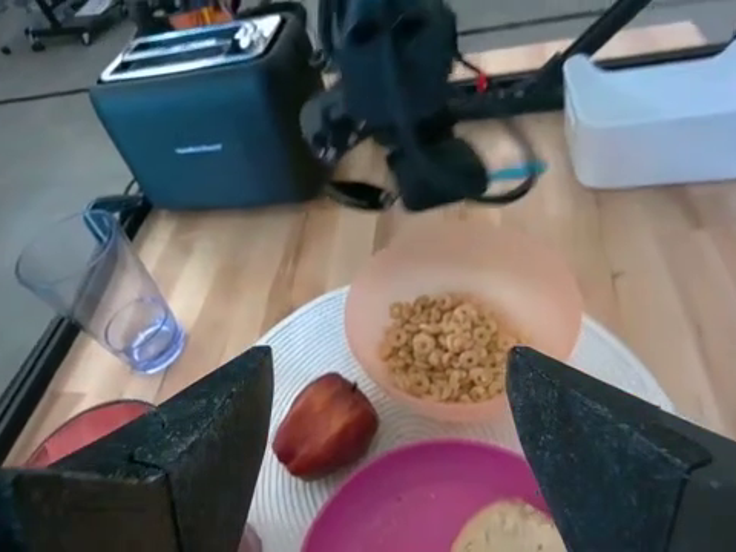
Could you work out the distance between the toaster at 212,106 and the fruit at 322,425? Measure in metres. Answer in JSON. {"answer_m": 0.342}
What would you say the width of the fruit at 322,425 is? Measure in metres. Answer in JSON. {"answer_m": 0.074}
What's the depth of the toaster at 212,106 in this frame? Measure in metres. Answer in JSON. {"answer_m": 0.502}
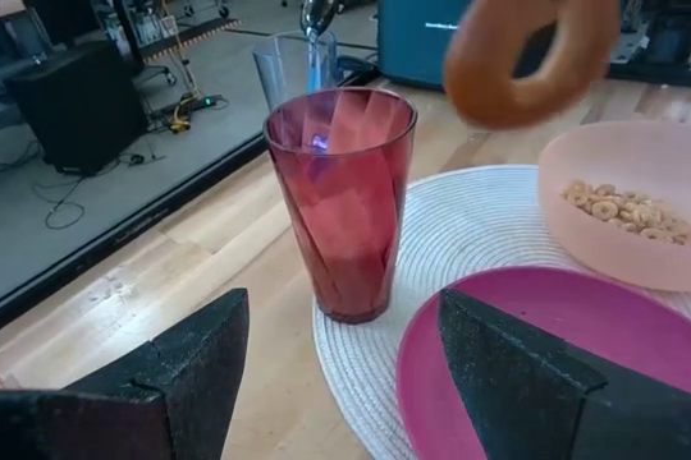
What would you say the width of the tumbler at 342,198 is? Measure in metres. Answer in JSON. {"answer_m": 0.074}
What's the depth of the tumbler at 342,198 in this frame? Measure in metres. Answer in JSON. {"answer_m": 0.232}
